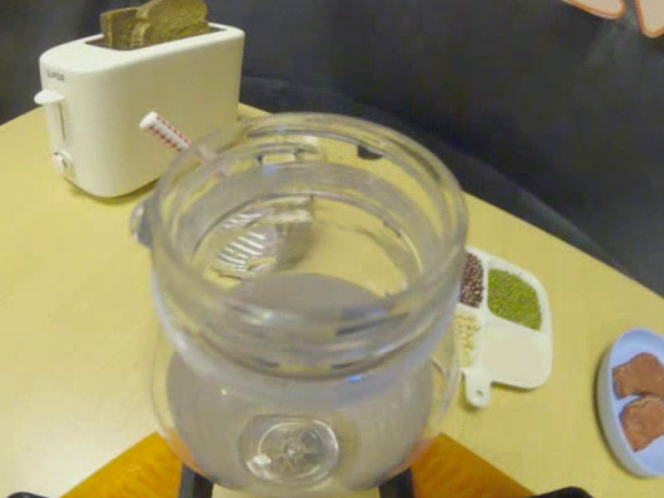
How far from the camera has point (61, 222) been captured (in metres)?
0.327

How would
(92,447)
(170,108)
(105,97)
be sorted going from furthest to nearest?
1. (170,108)
2. (105,97)
3. (92,447)

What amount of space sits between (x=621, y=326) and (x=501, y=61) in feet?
1.419

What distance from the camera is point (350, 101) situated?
66.7cm

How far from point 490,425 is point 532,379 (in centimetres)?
5.7

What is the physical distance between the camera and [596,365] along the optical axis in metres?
0.312

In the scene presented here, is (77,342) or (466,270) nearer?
(77,342)

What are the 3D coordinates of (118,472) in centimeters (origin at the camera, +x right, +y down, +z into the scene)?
(-5.8, 7.2, 8.7)

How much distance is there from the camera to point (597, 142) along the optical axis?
487mm

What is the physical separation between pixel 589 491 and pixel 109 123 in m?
0.533

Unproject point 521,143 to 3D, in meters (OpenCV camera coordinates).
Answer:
(0.291, -0.184, 0.558)

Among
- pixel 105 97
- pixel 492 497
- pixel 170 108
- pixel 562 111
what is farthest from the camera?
pixel 562 111

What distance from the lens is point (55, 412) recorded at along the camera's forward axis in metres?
0.202

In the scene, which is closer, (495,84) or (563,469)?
(563,469)

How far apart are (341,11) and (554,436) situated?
27.85 inches

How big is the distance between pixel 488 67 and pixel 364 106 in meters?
0.231

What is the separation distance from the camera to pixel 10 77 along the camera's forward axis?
1.836 feet

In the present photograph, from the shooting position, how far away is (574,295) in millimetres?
379

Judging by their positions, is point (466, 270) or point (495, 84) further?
point (495, 84)

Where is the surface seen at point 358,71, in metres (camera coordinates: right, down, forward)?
(0.049, -0.342, 0.627)

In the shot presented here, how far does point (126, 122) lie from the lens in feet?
1.026

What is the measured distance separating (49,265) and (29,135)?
0.937ft

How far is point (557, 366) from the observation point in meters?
0.306
